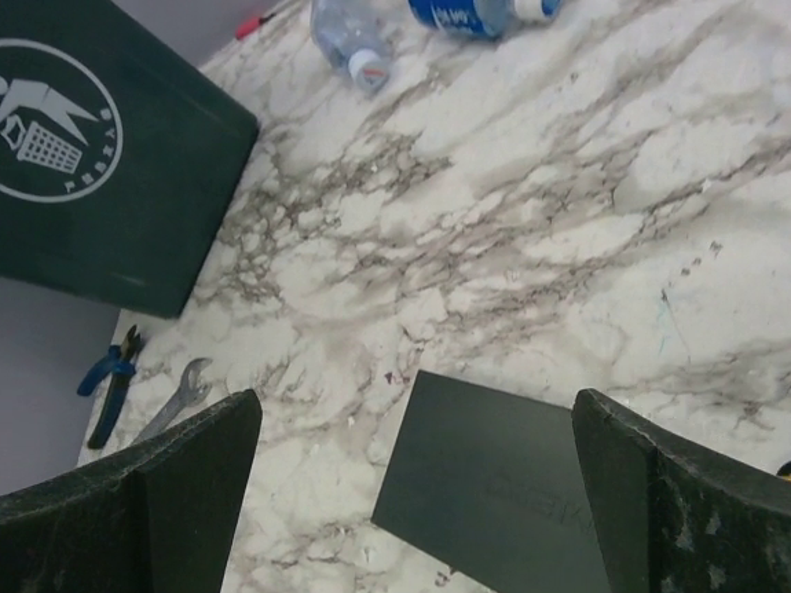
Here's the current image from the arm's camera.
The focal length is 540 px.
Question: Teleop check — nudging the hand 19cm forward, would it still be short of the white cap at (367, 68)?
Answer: Yes.

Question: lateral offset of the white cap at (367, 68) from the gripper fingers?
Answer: Left by 52mm.

